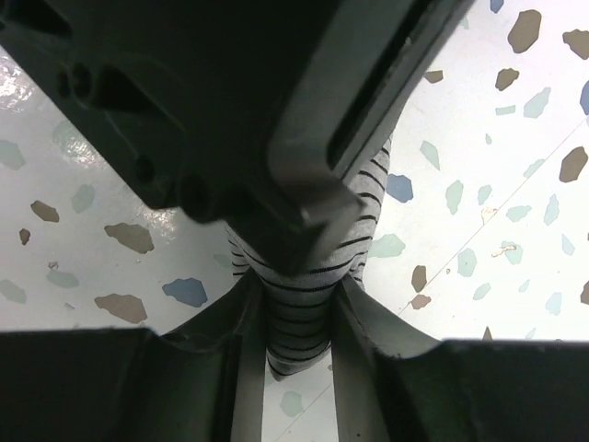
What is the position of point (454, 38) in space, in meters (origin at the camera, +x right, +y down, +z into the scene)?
(0.064, -0.080, 0.151)

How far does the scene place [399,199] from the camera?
165mm

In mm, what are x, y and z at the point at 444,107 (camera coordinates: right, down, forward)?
(63, -53, 158)

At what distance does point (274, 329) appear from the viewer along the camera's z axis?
0.123m

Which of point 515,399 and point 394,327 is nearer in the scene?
point 515,399

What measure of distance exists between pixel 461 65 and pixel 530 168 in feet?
0.207

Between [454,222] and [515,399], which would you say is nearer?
[515,399]

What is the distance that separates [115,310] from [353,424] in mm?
119

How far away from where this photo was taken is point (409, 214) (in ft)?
0.550

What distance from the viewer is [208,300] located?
0.516 feet

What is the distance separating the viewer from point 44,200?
0.134m

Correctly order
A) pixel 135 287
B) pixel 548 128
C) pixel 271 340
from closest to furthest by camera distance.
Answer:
pixel 271 340
pixel 135 287
pixel 548 128

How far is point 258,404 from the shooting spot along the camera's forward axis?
0.099 meters

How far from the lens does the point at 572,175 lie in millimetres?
182

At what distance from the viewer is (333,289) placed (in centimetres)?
11.6

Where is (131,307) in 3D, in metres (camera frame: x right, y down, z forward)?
(-0.072, 0.034, 0.151)

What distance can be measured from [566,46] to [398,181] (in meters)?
0.100

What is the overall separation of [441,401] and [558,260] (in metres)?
0.202

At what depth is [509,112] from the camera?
0.544ft

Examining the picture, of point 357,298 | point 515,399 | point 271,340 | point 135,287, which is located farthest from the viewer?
point 135,287

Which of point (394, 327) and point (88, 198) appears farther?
point (88, 198)

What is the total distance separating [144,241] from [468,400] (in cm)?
13.9

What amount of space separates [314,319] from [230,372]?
2.37 inches
